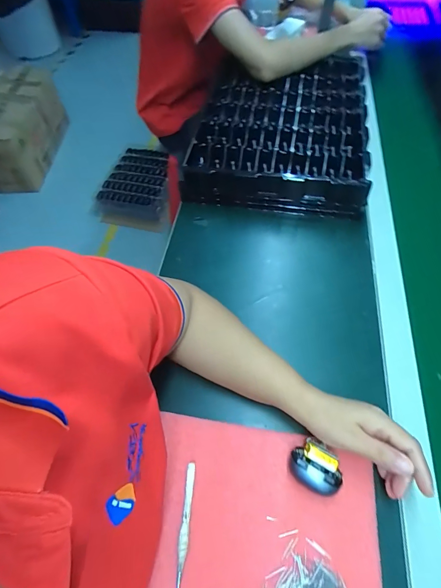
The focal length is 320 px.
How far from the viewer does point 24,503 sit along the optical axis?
0.171 metres

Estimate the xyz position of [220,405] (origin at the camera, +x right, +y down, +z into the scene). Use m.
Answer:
(0.000, 0.142, 0.413)

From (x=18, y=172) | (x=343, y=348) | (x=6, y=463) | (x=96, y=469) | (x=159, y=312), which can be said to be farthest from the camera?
(x=18, y=172)

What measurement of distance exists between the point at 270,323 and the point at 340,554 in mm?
271

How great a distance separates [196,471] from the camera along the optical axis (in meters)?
0.370

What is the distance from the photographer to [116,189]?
165.0 cm

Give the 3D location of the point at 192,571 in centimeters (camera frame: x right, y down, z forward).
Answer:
(-2.8, 27.5, 32.3)

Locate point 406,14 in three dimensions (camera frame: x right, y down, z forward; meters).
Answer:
(0.766, -1.151, 1.314)

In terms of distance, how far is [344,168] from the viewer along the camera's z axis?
0.584 metres

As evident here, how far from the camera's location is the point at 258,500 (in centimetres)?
35.5

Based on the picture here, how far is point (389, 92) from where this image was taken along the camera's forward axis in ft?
3.760

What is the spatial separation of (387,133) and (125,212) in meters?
1.187

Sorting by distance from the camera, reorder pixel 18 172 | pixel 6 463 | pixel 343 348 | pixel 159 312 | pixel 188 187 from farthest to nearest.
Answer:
pixel 18 172, pixel 188 187, pixel 343 348, pixel 159 312, pixel 6 463

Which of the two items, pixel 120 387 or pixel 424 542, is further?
pixel 424 542

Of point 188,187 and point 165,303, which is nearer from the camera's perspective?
point 165,303

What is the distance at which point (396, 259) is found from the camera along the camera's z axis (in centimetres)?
56.1

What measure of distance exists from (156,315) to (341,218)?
41.5 centimetres

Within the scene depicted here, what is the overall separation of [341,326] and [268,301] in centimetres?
11.3

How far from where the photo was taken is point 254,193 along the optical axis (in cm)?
57.4

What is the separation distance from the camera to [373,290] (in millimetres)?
494

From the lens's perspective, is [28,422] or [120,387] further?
[120,387]

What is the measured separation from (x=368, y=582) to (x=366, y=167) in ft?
1.832

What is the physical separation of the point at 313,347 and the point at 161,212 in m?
1.297
